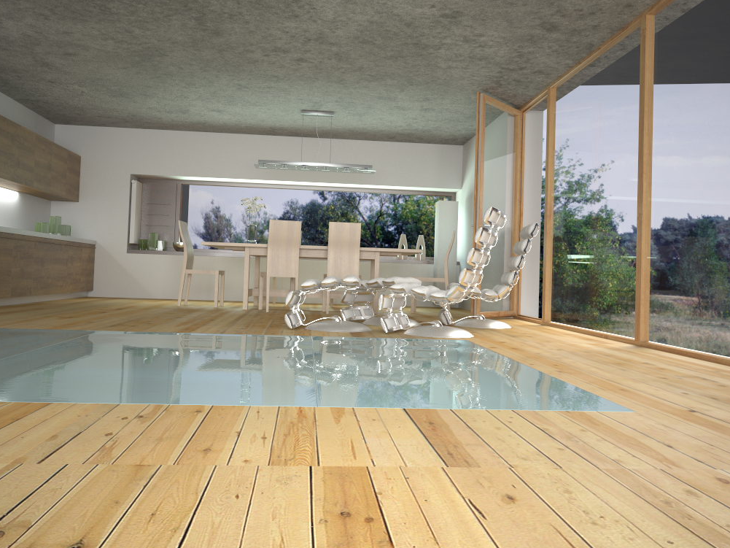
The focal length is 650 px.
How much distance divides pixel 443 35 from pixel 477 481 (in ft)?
15.0

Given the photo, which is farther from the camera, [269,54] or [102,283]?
[102,283]

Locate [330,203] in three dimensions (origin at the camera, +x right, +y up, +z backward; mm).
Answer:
(-531, 1084, -9974)

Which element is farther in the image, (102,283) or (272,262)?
(102,283)

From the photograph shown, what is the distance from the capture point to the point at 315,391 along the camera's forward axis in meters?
2.45

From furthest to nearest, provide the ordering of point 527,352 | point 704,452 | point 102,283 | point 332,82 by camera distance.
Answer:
1. point 102,283
2. point 332,82
3. point 527,352
4. point 704,452

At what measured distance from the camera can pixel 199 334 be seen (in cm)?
441

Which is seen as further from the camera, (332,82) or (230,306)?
(230,306)

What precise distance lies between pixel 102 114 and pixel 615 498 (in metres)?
8.61

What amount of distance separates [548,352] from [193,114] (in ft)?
19.7

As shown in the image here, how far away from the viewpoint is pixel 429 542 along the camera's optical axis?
43.3 inches

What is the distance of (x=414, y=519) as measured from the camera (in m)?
1.20

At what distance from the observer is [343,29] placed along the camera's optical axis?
17.2 ft

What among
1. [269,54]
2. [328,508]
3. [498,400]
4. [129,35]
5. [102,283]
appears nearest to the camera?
[328,508]

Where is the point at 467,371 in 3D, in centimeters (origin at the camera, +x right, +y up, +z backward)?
(49, -46, -312)

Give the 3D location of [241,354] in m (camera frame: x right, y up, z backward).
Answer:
(-0.66, -0.43, -3.45)

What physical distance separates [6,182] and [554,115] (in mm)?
6009

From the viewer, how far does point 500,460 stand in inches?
63.1

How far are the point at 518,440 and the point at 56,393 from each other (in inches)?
61.0

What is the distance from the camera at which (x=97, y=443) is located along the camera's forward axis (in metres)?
1.63

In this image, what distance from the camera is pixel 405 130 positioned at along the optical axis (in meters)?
8.87

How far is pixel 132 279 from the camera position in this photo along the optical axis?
9.30 meters

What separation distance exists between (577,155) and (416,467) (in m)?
4.98
